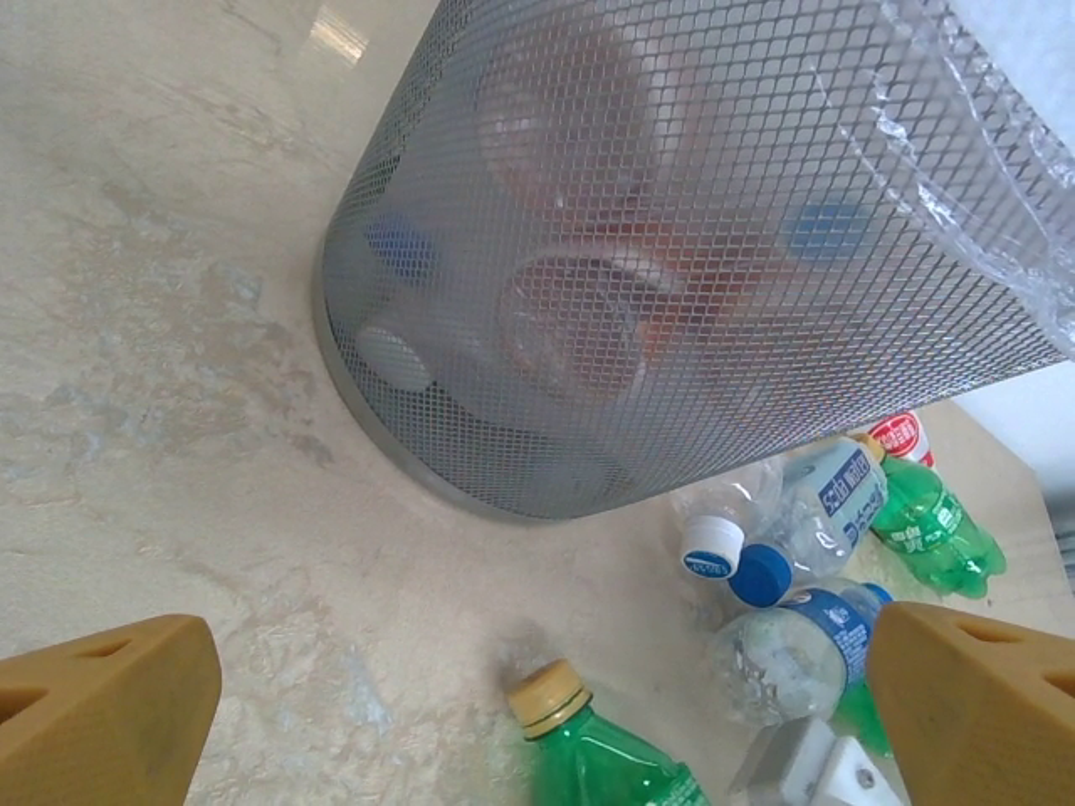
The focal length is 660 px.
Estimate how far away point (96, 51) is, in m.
0.287
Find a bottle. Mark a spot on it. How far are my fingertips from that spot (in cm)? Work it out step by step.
Where the fingertips would meet: at (536, 637), depth ~ 9.4 cm
Bottle: at (924, 521), depth ~ 47.9 cm
Forward = object depth - fingertip depth = 47.9 - 9.4 = 38.5 cm
Right of the fingertips ~ 29.0 cm
Down from the fingertips ~ 5.6 cm
Total distance = sqrt(forward**2 + right**2 + down**2) = sqrt(38.5**2 + 29.0**2 + 5.6**2) = 48.5 cm
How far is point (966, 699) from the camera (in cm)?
7.3
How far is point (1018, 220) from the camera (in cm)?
11.9
